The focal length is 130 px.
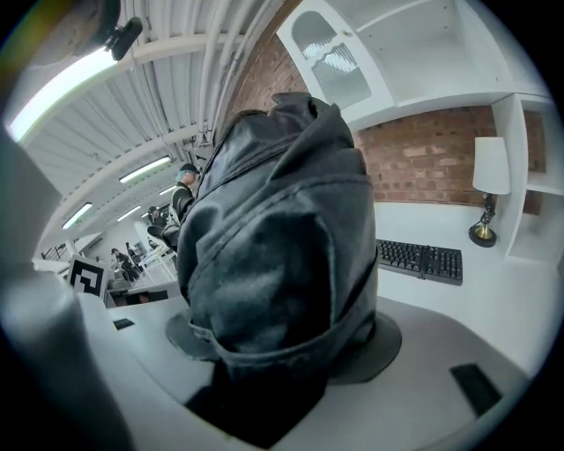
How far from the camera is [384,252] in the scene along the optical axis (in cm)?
41.6

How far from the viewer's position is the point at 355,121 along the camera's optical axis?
0.41m

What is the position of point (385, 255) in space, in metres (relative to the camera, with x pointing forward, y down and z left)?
(0.402, 0.121, -0.376)

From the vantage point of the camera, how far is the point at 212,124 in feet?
6.17

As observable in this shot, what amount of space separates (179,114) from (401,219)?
10.381ft

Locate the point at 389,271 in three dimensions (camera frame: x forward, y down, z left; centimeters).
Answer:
(36.5, 16.7, -36.6)

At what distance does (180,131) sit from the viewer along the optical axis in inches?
76.29

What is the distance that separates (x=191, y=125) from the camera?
79.28 inches

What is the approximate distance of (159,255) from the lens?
2.22 m

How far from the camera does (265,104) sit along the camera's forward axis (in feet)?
3.49

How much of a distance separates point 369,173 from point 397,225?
0.37 m

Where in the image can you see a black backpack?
(278, 256)

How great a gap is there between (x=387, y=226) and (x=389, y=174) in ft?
1.03

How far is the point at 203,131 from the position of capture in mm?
1970

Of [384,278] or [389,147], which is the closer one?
[384,278]

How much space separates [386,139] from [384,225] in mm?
465
